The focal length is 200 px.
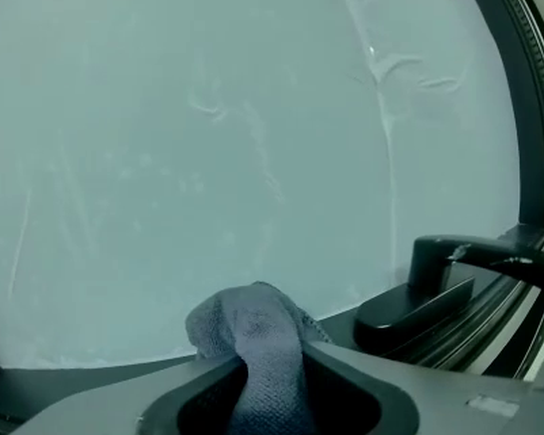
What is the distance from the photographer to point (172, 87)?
105mm

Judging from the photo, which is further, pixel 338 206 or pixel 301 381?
pixel 338 206

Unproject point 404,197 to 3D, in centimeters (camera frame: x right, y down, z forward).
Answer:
(11.2, -1.9, 15.8)

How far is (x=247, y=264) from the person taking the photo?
0.129 m

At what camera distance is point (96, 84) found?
0.092 meters

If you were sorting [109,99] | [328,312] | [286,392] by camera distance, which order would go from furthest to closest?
[328,312] → [109,99] → [286,392]

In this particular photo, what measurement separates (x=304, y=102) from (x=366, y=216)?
0.093m

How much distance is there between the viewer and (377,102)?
142 millimetres

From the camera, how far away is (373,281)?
0.158m

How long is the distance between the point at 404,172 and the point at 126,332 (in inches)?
9.75

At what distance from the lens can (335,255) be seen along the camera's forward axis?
14.5cm

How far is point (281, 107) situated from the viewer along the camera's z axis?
0.406ft

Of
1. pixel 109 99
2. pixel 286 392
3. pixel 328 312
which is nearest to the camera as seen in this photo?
pixel 286 392

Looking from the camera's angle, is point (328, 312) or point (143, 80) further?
point (328, 312)

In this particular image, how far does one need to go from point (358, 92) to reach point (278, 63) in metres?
0.062

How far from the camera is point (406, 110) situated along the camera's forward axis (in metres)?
0.151

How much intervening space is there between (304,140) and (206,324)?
0.126 m

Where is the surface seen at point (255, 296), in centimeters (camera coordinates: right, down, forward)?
(-0.8, 4.1, 10.1)

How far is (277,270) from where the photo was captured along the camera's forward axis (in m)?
0.134

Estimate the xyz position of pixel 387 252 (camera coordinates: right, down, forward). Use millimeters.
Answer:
(97, 28, 159)

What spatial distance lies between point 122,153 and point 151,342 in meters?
0.128
